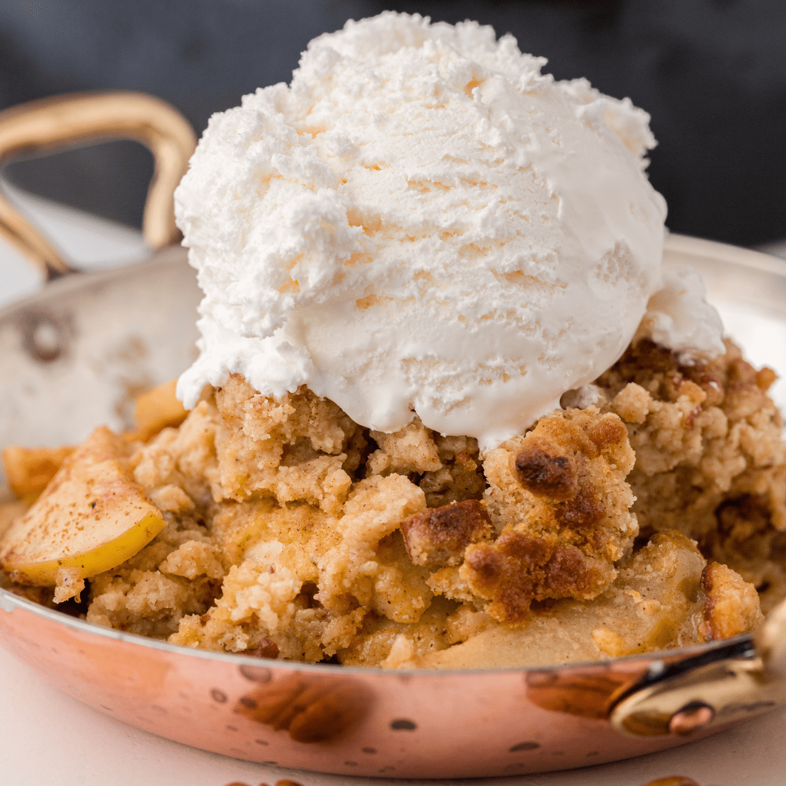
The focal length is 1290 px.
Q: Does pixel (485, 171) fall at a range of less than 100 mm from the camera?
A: No
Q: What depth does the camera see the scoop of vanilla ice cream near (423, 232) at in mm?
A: About 168 mm
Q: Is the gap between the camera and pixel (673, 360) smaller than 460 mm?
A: Yes
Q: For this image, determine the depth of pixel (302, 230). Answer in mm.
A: About 158 mm
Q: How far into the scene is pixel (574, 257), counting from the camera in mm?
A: About 171 mm
